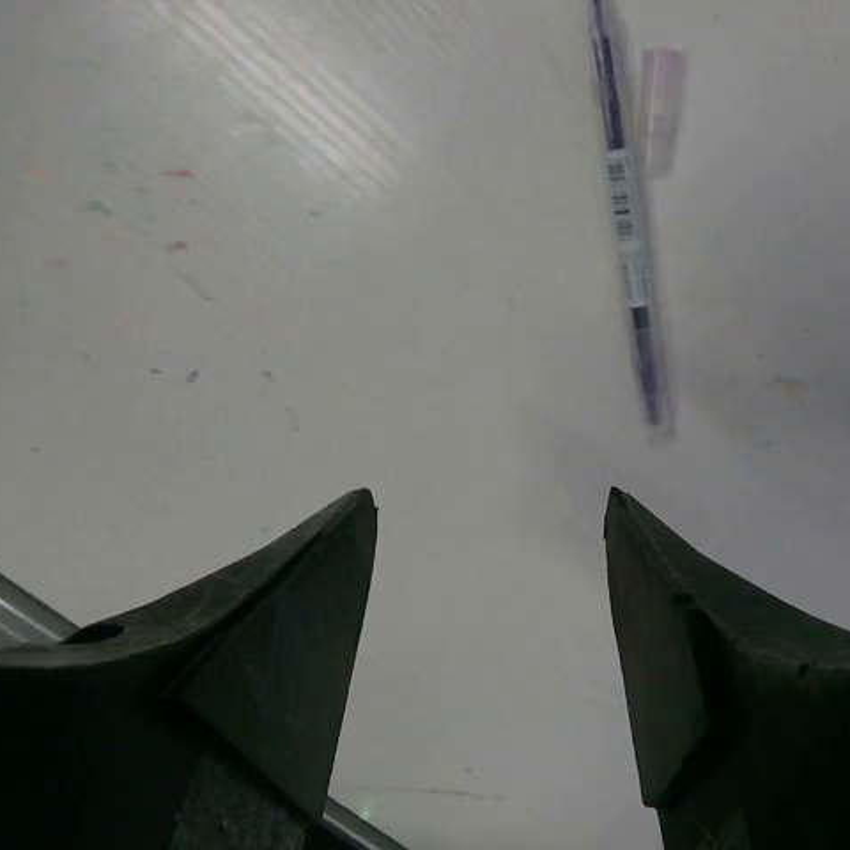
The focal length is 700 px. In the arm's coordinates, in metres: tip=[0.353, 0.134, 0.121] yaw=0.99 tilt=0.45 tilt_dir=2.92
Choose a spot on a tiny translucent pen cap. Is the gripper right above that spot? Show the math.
Tiny translucent pen cap: pixel (664, 66)
Going straight down, the gripper lands at: (550, 341)
Gap right in the image ~ 0.032 m
Gap up in the image ~ 0.086 m
Image right, in the arm's axes = (cos(yaw), sin(yaw)) = (cos(0.99), sin(0.99)) = (0.549, 0.836)
Image up, in the arm's axes = (-sin(yaw), cos(yaw)) = (-0.836, 0.549)
Move = gap right * image right + gap up * image up = 0.032 * (0.549, 0.836) + 0.086 * (-0.836, 0.549) = (-0.054, 0.074) m
Target = tip + move = (0.353, 0.134) + (-0.054, 0.074) = (0.299, 0.208) m
Length of the move = sqrt((-0.054)**2 + 0.074**2) = 0.092 m
Lined up (within 0.02 m)? 0.092 >= 0.02, so no
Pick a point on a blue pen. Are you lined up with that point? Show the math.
Blue pen: pixel (636, 270)
Going straight down, the gripper lands at: (550, 341)
Gap right in the image ~ 0.029 m
Gap up in the image ~ 0.027 m
Image right, in the arm's axes = (cos(yaw), sin(yaw)) = (cos(0.99), sin(0.99)) = (0.549, 0.836)
Image up, in the arm's axes = (-sin(yaw), cos(yaw)) = (-0.836, 0.549)
Move = gap right * image right + gap up * image up = 0.029 * (0.549, 0.836) + 0.027 * (-0.836, 0.549) = (-0.007, 0.039) m
Target = tip + move = (0.353, 0.134) + (-0.007, 0.039) = (0.346, 0.173) m
Length of the move = sqrt((-0.007)**2 + 0.039**2) = 0.040 m
Lined up (within 0.02 m)? 0.040 >= 0.02, so no
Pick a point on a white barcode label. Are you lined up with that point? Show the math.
White barcode label: pixel (622, 172)
Going straight down, the gripper lands at: (550, 341)
Gap right in the image ~ 0.021 m
Gap up in the image ~ 0.057 m
Image right, in the arm's axes = (cos(yaw), sin(yaw)) = (cos(0.99), sin(0.99)) = (0.549, 0.836)
Image up, in the arm's axes = (-sin(yaw), cos(yaw)) = (-0.836, 0.549)
Move = gap right * image right + gap up * image up = 0.021 * (0.549, 0.836) + 0.057 * (-0.836, 0.549) = (-0.036, 0.049) m
Target = tip + move = (0.353, 0.134) + (-0.036, 0.049) = (0.317, 0.183) m
Length of the move = sqrt((-0.036)**2 + 0.049**2) = 0.061 m
Lined up (within 0.02 m)? 0.061 >= 0.02, so no
